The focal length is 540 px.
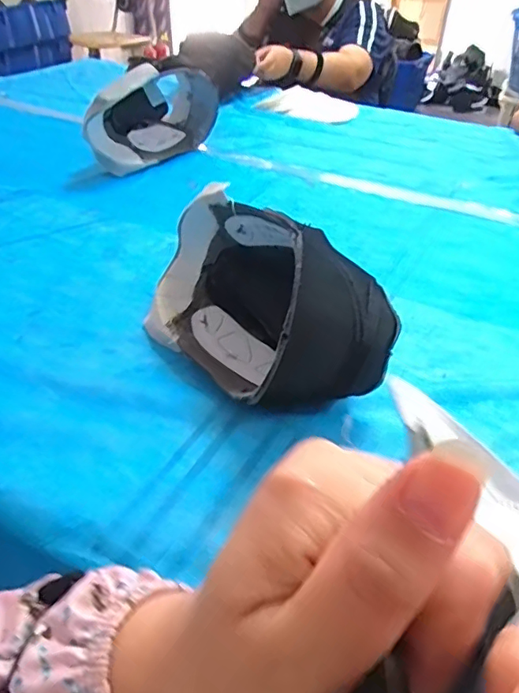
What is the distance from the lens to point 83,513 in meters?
0.401

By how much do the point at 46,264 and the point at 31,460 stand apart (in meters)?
0.330

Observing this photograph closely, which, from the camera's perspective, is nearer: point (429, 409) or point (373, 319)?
point (429, 409)

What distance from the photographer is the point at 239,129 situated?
1.103 meters

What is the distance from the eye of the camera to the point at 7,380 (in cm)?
50.7

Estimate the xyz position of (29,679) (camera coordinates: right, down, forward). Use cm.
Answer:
(-6.9, 10.0, 16.2)

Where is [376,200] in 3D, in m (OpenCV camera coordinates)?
(0.180, -0.224, 0.831)

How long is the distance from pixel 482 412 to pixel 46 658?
41.0cm

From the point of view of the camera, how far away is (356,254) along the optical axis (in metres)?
0.690

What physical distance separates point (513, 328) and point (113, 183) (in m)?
0.644

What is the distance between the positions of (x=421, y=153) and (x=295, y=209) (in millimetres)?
361

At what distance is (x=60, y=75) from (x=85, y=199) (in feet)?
2.648

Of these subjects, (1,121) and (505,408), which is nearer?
(505,408)

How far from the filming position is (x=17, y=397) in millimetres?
486

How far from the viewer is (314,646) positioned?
0.358 ft

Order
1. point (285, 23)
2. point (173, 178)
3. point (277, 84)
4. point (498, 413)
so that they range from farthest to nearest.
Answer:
point (285, 23) → point (277, 84) → point (173, 178) → point (498, 413)

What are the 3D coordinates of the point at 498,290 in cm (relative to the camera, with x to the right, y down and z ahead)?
(28.4, -6.7, 64.2)

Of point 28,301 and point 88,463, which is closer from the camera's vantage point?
point 88,463

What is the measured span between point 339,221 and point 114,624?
2.206ft

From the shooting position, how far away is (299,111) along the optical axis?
118.8 cm

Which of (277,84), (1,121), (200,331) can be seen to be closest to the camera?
(200,331)

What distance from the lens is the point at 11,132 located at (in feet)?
3.519

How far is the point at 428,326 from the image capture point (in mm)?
578
